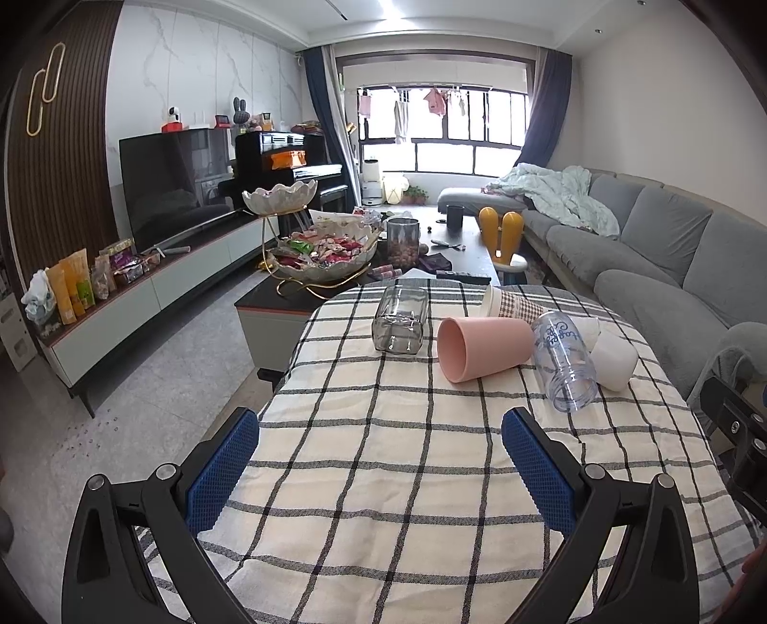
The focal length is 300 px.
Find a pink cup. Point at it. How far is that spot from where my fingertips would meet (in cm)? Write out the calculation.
Where the fingertips would meet: pixel (380, 403), depth ~ 13.1 cm
Pink cup: pixel (482, 347), depth ~ 30.0 cm
Forward = object depth - fingertip depth = 30.0 - 13.1 = 16.9 cm
Right of the fingertips ~ 10.8 cm
Down from the fingertips ~ -1.3 cm
Straight-line distance = sqrt(forward**2 + right**2 + down**2) = sqrt(16.9**2 + 10.8**2 + (-1.3)**2) = 20.1 cm
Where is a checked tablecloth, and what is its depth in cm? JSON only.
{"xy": [384, 480], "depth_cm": 23.0}
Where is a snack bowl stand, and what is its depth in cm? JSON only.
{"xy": [326, 255], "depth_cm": 72.3}
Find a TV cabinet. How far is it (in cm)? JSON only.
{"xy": [144, 288], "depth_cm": 107.9}
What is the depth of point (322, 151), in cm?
305.1
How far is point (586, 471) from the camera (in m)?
0.06
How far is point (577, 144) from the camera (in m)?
2.31
